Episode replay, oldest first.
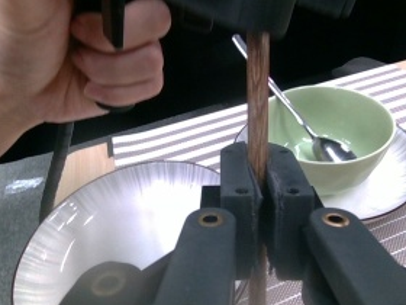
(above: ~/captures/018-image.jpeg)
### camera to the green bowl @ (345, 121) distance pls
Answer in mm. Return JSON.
{"estimate_mm": 315}

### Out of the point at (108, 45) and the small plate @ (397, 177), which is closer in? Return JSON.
{"estimate": "point at (108, 45)"}

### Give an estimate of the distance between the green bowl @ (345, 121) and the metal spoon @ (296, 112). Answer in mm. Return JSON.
{"estimate_mm": 52}

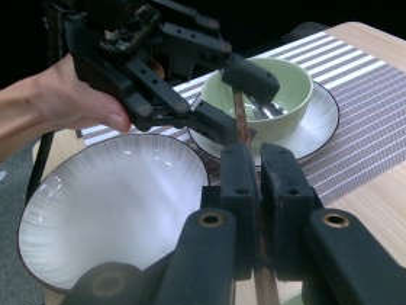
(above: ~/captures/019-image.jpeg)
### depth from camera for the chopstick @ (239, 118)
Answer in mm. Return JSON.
{"estimate_mm": 197}

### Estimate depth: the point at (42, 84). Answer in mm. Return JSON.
{"estimate_mm": 238}

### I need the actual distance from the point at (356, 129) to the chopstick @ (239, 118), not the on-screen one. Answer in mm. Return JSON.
{"estimate_mm": 240}

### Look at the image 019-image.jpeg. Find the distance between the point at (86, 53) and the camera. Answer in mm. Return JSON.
{"estimate_mm": 190}

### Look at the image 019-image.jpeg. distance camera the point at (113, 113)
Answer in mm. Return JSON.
{"estimate_mm": 195}

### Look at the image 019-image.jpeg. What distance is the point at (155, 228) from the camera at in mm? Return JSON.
{"estimate_mm": 314}

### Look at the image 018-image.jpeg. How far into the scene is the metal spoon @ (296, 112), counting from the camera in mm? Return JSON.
{"estimate_mm": 319}

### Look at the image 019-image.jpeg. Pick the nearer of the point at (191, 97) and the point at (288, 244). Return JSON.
{"estimate": "point at (288, 244)"}

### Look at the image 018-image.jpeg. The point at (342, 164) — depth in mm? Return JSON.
{"estimate_mm": 234}

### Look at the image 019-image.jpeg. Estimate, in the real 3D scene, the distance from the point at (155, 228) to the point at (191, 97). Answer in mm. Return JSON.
{"estimate_mm": 231}

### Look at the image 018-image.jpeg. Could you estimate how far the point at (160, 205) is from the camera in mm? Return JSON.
{"estimate_mm": 309}

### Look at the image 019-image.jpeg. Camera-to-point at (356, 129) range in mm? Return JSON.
{"estimate_mm": 372}

